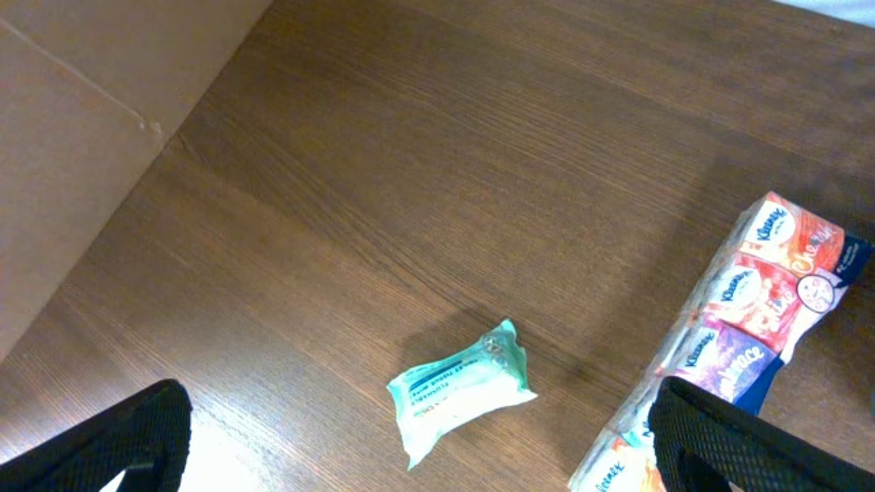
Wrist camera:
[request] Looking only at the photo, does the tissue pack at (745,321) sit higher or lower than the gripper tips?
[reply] The tissue pack at (745,321) is higher in the photo.
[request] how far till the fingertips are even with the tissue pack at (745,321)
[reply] About 17.8 cm, forward only.
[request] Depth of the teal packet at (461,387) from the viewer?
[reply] Somewhere near 33.6 cm.
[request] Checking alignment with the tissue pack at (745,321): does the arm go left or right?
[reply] The tissue pack at (745,321)? right.
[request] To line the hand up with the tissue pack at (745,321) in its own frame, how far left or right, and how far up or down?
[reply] It's 21.1 cm to the right and 10.6 cm down in the gripper's frame.
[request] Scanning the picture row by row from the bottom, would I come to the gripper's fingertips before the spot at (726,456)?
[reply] No.
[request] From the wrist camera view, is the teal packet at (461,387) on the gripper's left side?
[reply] No
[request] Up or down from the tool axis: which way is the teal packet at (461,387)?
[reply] In gripper coordinates, pointing straight at the teal packet at (461,387) requires the gripper to move down.
